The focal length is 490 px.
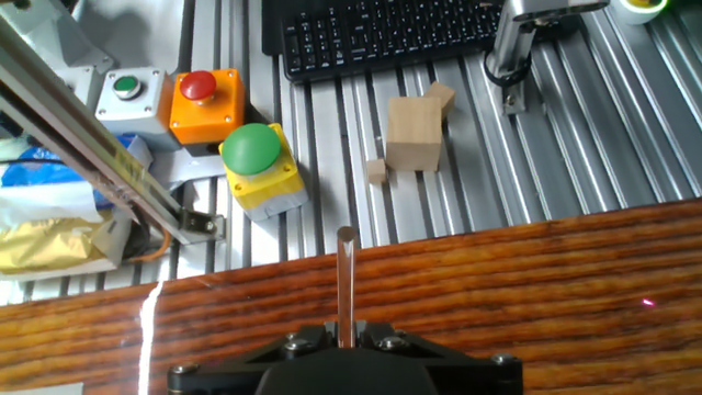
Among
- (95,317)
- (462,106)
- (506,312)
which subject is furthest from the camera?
(462,106)

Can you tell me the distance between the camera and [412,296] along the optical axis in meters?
0.488

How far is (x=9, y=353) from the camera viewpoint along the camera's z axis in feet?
1.649

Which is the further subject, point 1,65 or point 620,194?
point 620,194

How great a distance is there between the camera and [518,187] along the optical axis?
21.10 inches

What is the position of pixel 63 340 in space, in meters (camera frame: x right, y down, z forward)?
(-0.295, 0.150, 0.504)

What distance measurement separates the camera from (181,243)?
53.3 centimetres

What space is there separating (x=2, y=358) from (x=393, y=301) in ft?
1.311

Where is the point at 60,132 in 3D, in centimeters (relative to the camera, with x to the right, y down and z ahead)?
(-20.5, -4.2, 34.7)

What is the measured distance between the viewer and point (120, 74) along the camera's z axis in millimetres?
569

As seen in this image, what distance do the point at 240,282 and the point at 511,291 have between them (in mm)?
272

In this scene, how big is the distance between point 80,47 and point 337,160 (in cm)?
38.5

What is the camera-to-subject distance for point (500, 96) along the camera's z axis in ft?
1.954

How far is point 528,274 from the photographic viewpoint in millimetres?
487

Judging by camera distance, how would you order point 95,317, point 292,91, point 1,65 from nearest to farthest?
1. point 1,65
2. point 95,317
3. point 292,91

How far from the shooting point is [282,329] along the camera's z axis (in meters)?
0.486

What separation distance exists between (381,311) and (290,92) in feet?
0.998

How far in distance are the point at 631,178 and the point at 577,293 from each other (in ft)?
0.484

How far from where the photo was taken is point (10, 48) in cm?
29.4

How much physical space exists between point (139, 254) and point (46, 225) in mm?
91

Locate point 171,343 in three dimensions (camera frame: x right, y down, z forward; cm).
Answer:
(-18.0, 14.9, 49.1)

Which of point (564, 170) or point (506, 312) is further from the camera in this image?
point (564, 170)
